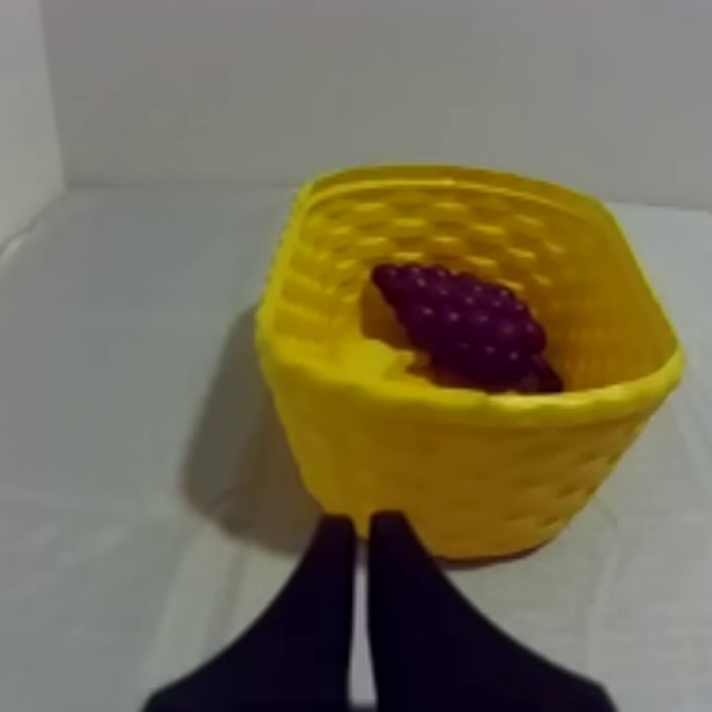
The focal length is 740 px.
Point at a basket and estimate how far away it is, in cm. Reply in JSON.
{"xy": [487, 462], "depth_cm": 27.3}
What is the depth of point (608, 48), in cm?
58.8
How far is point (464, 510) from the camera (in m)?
0.296
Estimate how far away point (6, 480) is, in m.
0.386
